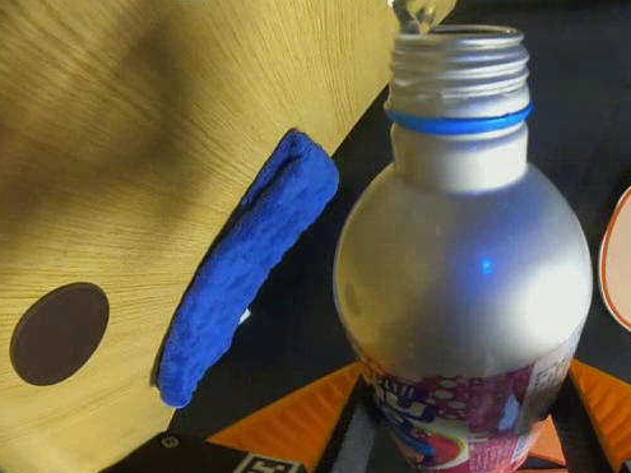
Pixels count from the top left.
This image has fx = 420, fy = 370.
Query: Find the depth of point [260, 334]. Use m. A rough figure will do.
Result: About 0.50 m.
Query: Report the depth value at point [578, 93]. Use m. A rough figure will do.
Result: It's 0.48 m away.
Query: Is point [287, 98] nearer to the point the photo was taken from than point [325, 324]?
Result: yes
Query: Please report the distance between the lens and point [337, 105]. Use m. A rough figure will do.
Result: Looks like 0.45 m.
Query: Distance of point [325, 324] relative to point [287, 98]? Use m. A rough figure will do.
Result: My estimate is 0.29 m.
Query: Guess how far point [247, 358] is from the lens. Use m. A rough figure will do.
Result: It's about 0.50 m away.
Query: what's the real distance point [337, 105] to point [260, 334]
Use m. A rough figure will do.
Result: Looks like 0.32 m.
